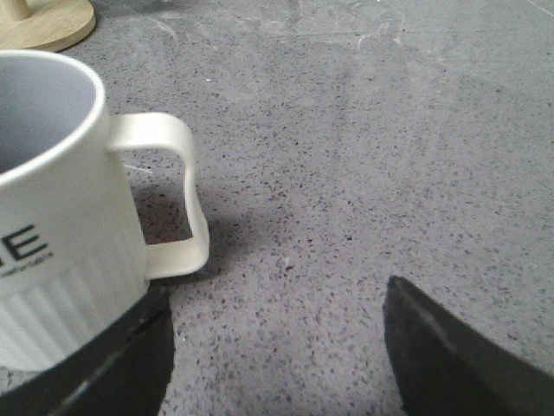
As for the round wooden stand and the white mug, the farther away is the round wooden stand.
